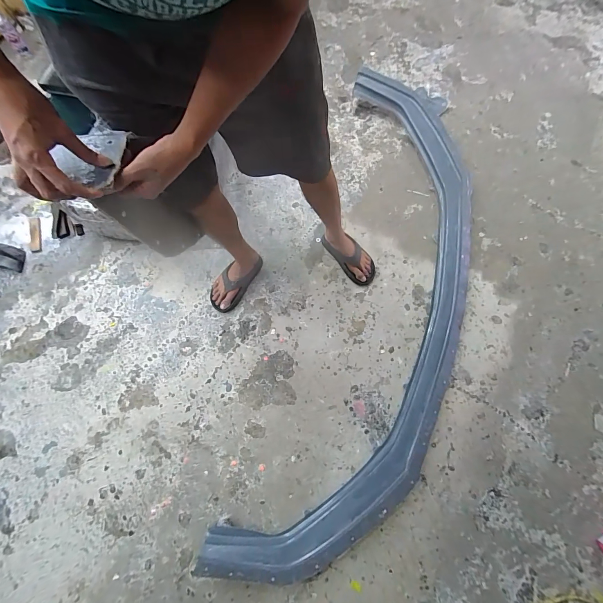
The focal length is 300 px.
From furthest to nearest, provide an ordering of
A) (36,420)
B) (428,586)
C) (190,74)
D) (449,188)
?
(449,188), (36,420), (428,586), (190,74)

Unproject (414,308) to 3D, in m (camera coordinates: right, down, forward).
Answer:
(0.433, 0.026, 1.148)

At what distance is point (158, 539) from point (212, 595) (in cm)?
23.5

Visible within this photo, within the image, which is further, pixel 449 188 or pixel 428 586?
pixel 449 188

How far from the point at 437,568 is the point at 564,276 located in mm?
1161

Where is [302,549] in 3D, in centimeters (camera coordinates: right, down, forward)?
(0.4, 72.6, 87.7)

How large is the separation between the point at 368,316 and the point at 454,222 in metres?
0.52

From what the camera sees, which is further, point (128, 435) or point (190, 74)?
point (128, 435)

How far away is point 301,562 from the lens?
860 mm

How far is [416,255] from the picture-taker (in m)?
1.22

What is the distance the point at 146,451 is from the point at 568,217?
195.8cm

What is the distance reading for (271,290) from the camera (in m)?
1.17

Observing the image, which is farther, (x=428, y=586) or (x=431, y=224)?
(x=431, y=224)

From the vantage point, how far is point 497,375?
1079 millimetres

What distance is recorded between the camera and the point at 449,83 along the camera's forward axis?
1.54 m

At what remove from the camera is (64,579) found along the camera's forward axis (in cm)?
93.9

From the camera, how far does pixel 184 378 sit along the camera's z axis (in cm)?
107.8

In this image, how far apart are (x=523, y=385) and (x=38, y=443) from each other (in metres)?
1.70

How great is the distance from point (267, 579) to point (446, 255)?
1.22m

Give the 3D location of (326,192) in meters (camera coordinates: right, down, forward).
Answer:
(0.073, -0.318, 0.874)

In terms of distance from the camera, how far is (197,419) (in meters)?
1.04

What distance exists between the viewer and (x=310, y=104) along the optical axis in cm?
57.6

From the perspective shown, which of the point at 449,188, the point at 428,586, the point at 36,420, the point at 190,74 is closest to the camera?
the point at 190,74
